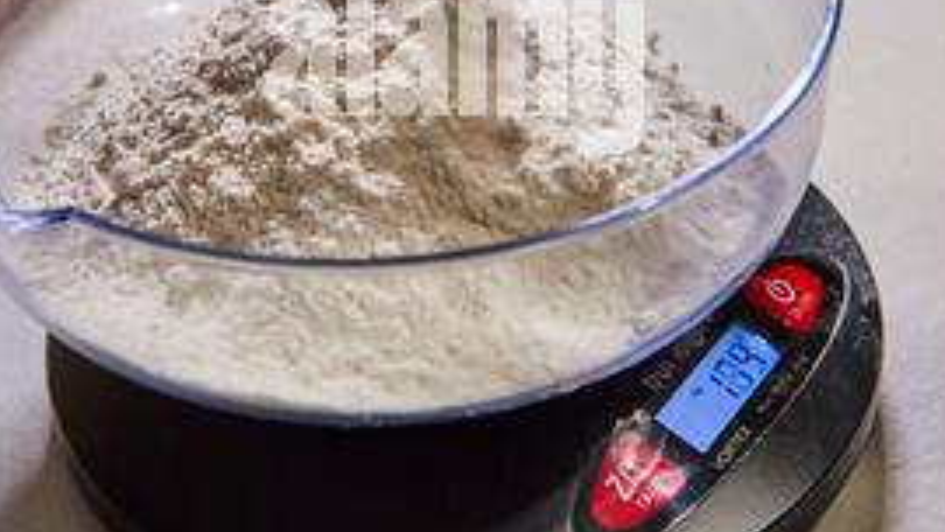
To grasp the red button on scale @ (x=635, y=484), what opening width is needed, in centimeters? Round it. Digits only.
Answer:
2
